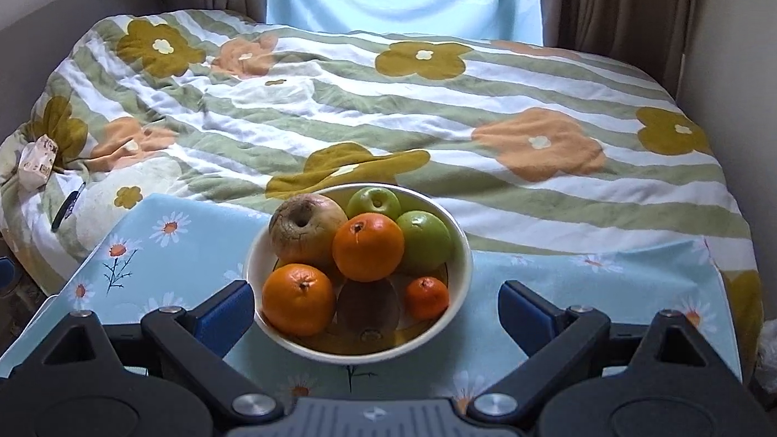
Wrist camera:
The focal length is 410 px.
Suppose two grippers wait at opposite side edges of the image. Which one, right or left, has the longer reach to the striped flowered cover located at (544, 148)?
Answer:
left
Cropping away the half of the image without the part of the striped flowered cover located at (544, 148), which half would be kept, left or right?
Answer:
right
